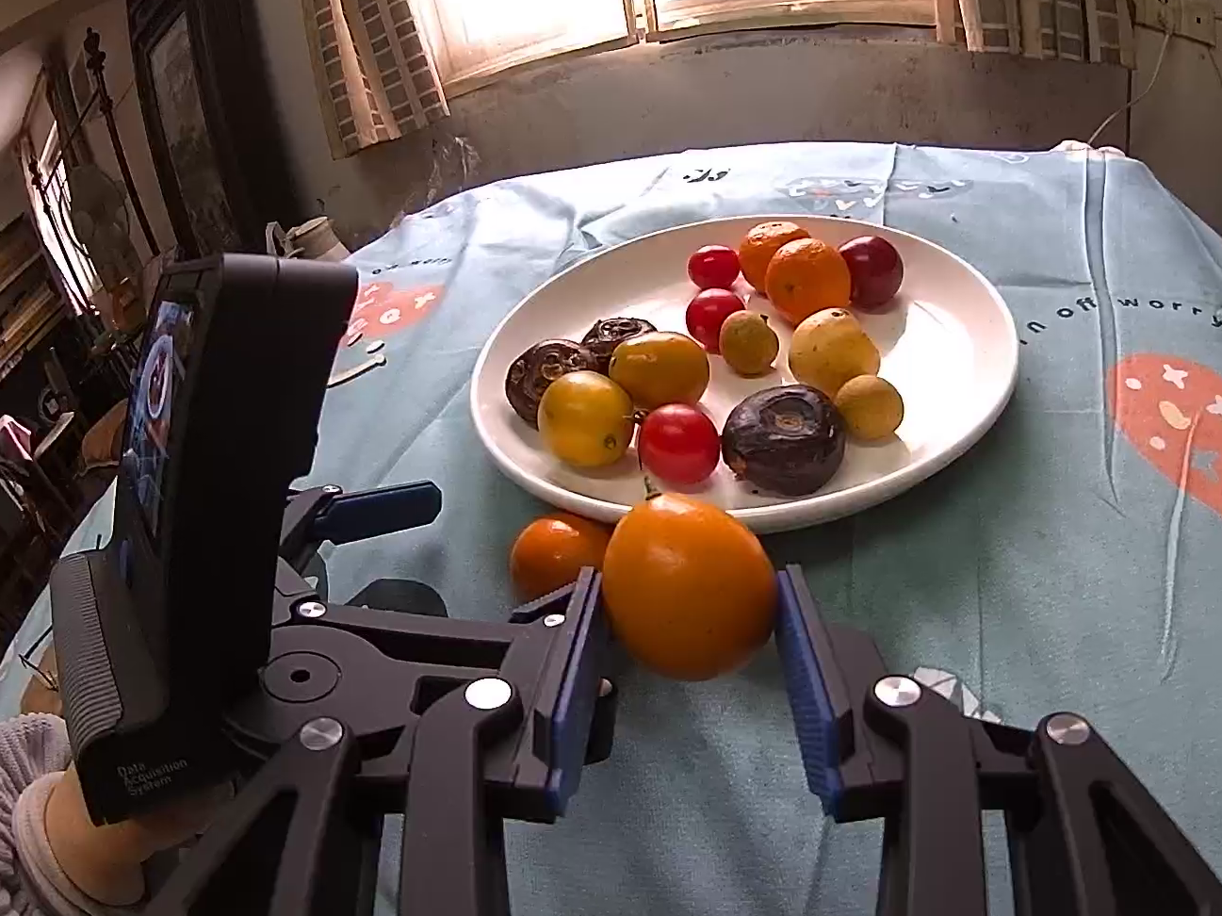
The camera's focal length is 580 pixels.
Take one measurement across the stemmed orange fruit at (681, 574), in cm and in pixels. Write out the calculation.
Physical size: about 3.8 cm
Edges: (644, 500), (729, 670)
Size in the image = sqrt((729 - 644)^2 + (670 - 500)^2) = 190 px
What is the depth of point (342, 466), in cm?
27.8
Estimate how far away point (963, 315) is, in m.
0.260
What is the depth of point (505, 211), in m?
0.560
